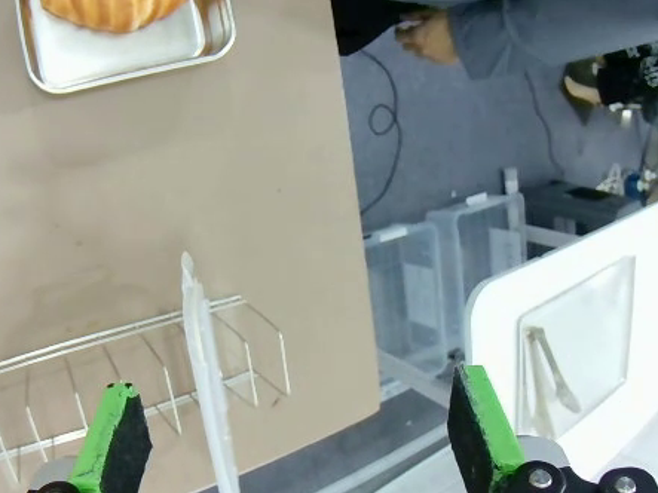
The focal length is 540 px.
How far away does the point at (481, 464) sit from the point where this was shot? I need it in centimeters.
Its depth is about 10.5 cm.
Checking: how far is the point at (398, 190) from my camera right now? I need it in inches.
About 67.9 in.
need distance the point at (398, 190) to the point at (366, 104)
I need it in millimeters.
roughly 299 mm
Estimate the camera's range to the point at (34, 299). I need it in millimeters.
The depth is 442 mm.
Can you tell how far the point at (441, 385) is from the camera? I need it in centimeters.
Maybe 113.2 cm.
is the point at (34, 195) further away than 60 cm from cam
Nope
